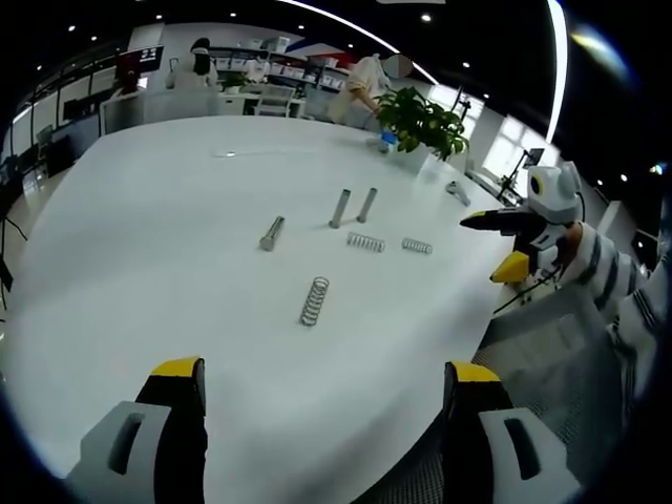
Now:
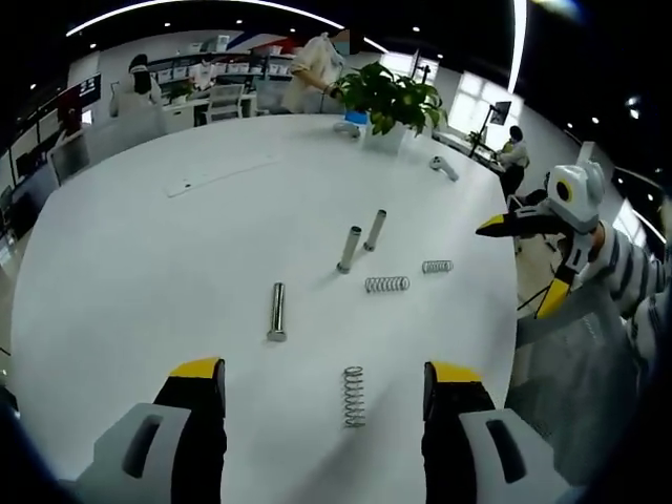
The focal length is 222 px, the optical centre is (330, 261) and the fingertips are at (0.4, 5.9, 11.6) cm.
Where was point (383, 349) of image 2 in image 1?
[349, 280]
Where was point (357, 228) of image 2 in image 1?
[347, 190]
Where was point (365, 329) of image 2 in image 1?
[338, 263]
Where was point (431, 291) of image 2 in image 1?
[406, 260]
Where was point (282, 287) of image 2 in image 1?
[283, 220]
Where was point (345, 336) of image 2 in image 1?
[320, 262]
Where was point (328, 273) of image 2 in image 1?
[320, 224]
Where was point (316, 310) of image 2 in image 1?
[303, 241]
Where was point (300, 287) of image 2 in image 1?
[296, 226]
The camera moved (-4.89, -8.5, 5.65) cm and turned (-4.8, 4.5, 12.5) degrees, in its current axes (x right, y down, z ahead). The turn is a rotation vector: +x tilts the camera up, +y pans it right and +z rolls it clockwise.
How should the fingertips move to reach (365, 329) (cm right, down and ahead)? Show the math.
Same point in image 1: (338, 263)
Lens distortion: small
Corrected for the turn = (338, 263) rotated by (4.8, -4.5, -12.5) degrees = (319, 245)
Shift in y = 245 - 329 = -84 px
Pixels from centre = 245 - 261 = -16 px
Depth = (focal length * move down - pixels from centre * move ahead) / shift = (222 * (-8.5) - (-16) * 5.65) / (-84) = (-1887 - (-90.4)) / (-84) = -1796.6 / (-84) = 21.4 cm
Right of the camera ~ 3.5 cm
Down from the camera ~ 6.8 cm
Offset = (right, down, depth) - fingertips = (3.5, 6.8, 21.4) - (0.4, 5.9, 11.6) = (3.1, 0.9, 9.8) cm
Would closing now pinch that exact spot? no
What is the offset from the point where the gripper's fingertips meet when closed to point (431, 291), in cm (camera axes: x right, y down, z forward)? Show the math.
Same point in image 1: (406, 260)
Lens distortion: small
Corrected for the turn = (406, 260) rotated by (4.8, -4.5, -12.5) degrees = (384, 227)
Shift in y = 227 - 291 = -64 px
Pixels from centre = 227 - 261 = -34 px
Depth = (focal length * move down - pixels from centre * move ahead) / shift = (222 * (-8.5) - (-34) * 5.65) / (-64) = (-1887 - (-192.1)) / (-64) = -1694.9 / (-64) = 26.5 cm
Right of the camera ~ 13.0 cm
Down from the camera ~ 3.9 cm
Offset = (right, down, depth) - fingertips = (13.0, 3.9, 26.5) - (0.4, 5.9, 11.6) = (12.6, -2.0, 14.9) cm
Would closing now pinch that exact spot? no
